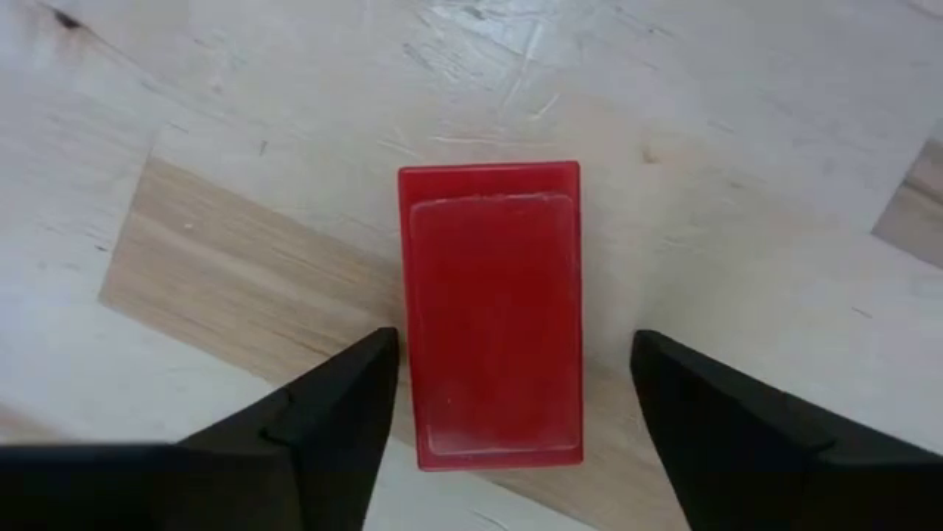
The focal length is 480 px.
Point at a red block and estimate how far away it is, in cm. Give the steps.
Position in the image: (494, 309)
Opposite edges: (488, 163), (500, 469)
Size in pixels = √((500 - 488)² + (469 - 163)²) = 306 px
Actual size ≈ 5.6 cm
Distance from the camera = focal length · actual size / size in pixels = 480 · 5.6 / 306 = 8.8 cm
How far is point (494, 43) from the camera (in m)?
0.094
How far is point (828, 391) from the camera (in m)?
0.106
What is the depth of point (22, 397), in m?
0.108
